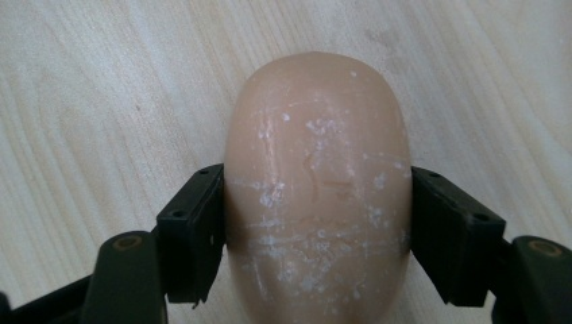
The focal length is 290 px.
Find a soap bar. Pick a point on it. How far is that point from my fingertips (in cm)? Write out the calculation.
Where the fingertips would meet: at (308, 178), depth ≈ 11.2 cm
Soap bar: at (319, 166), depth ≈ 7.0 cm
Forward = object depth − fingertip depth = 7.0 − 11.2 = -4.2 cm
Right of the fingertips ≈ -0.1 cm
Down from the fingertips ≈ -0.5 cm
Straight-line distance = √(forward² + right² + down²) = √((-4.2)² + (-0.1)² + (-0.5)²) = 4.2 cm
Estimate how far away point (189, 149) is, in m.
0.11
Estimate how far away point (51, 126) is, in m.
0.10
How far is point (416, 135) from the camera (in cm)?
10.9
